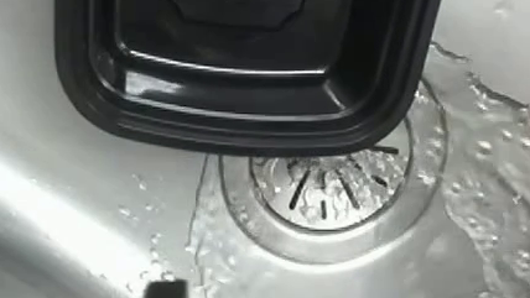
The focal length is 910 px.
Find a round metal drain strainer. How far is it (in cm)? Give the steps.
Position in the image: (321, 208)
Endpoints: (239, 226), (445, 150)
Apparent size = √((445 − 239)² + (226 − 150)²) = 220 px
Actual size ≈ 10.9 cm
Distance = focal length × actual size ÷ apparent size = 910 × 10.9 ÷ 220 = 45.1 cm
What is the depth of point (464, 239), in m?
0.47
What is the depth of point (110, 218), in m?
0.42
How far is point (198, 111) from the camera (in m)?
0.38
